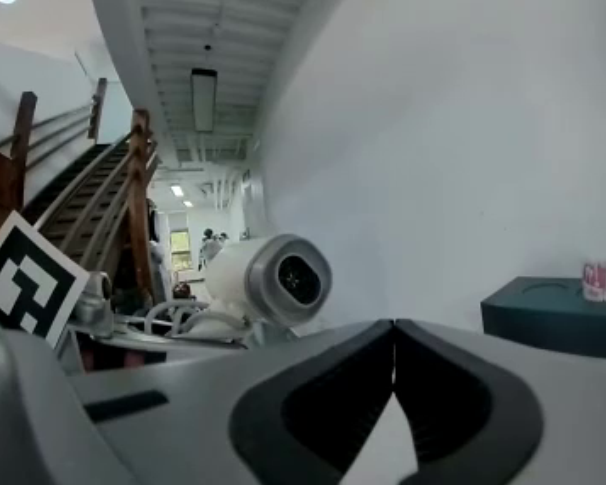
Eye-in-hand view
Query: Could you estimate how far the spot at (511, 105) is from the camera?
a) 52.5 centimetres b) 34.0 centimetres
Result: b
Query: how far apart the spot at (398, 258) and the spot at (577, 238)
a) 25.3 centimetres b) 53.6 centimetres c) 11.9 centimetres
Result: b
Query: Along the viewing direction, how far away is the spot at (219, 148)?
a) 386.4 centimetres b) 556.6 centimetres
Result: a
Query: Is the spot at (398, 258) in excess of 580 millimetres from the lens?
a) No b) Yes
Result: b
